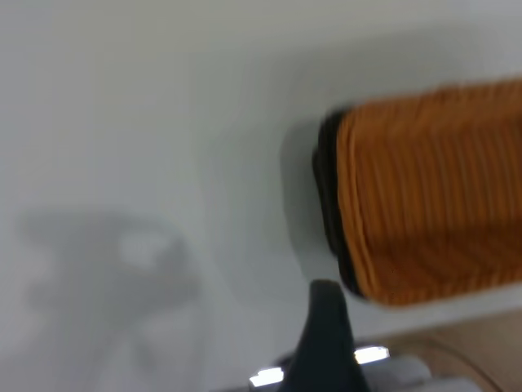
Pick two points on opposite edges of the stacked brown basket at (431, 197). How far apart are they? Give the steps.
Real size ≈ 19.3 cm
Edge pixels: (412, 95), (447, 296)
Apparent size = √((447 - 412)² + (296 - 95)²) = 204 px
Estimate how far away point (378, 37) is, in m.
0.618
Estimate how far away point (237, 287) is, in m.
0.548
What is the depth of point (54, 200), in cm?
50.7
